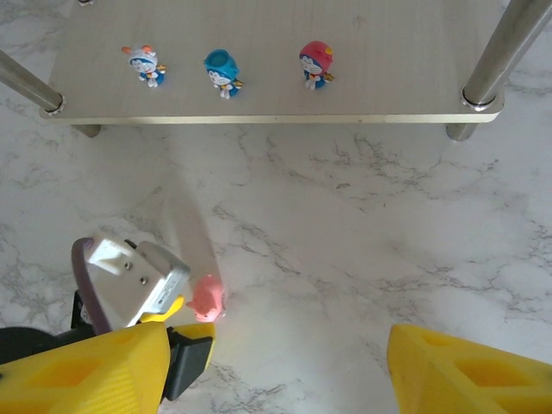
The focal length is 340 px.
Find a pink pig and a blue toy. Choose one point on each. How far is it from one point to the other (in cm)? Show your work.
Pink pig: pixel (208, 305), depth ≈ 34.3 cm
Blue toy: pixel (221, 66), depth ≈ 31.4 cm
Gap in the image plane ≈ 23.0 cm
Depth gap = 34.3 - 31.4 = 2.9 cm
Distance = √(gap in the image plane² + depth gap²) = √(23.0² + 2.9²) = 23.2 cm
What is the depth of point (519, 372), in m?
0.065
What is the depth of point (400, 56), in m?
0.327
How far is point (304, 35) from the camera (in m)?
0.357
